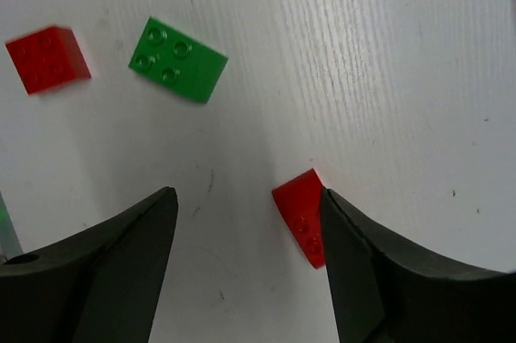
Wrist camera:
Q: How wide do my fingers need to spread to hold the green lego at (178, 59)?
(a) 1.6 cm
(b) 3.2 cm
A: (b)
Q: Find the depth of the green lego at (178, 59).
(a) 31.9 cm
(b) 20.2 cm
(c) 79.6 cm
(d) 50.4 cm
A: (b)
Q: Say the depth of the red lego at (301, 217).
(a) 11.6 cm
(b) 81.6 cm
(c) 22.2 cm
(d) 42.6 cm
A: (c)
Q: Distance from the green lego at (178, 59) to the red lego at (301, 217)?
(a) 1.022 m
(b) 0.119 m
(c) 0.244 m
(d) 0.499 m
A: (b)
